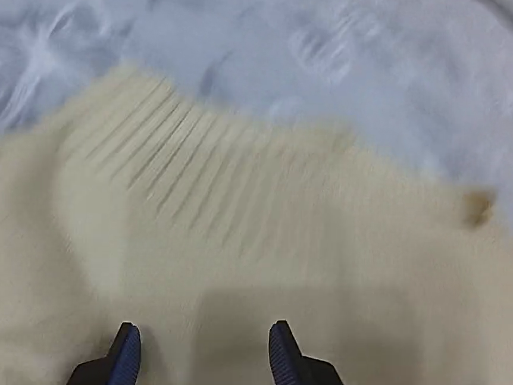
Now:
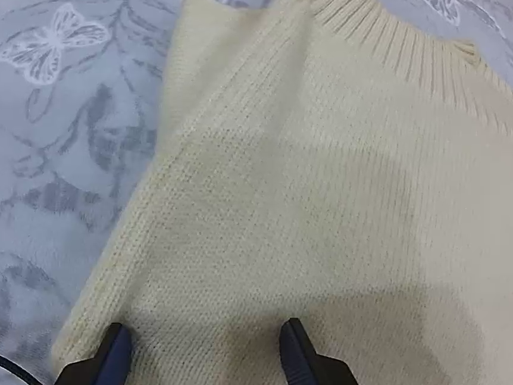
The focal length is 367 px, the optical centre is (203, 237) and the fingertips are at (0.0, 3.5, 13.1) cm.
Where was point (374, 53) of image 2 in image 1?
[150, 192]
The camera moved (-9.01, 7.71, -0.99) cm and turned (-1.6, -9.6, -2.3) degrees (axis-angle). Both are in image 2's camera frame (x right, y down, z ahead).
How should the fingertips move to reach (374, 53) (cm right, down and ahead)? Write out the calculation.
Match in image 1: (150, 192)
Lens distortion: too large to triangulate
Estimated depth: about 17.0 cm
Right of the camera: about 9.5 cm
Down from the camera: about -10.2 cm
Offset = (right, down, depth) - fingertips = (9.5, -10.2, 17.0) - (0.0, 3.5, 13.1) = (9.5, -13.7, 3.9) cm
Between the fingers? no
